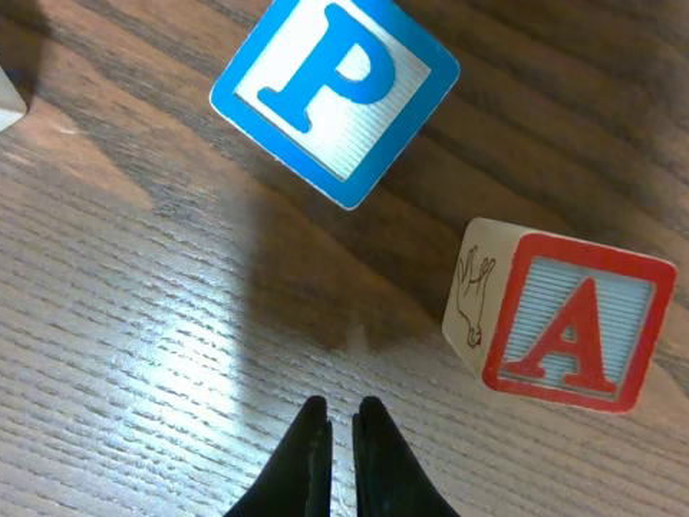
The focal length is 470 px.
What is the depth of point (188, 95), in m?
0.102
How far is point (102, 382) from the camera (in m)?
0.113
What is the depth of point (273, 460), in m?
0.068
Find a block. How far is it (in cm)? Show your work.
Position in the image: (557, 300)
Opposite edges: (537, 396), (573, 239)
Size in the image = √((573 - 537)² + (396 - 239)²) = 161 px
True size ≈ 2.8 cm
Distance from the camera = focal length · true size / size in the image = 470 · 2.8 / 161 = 8.2 cm
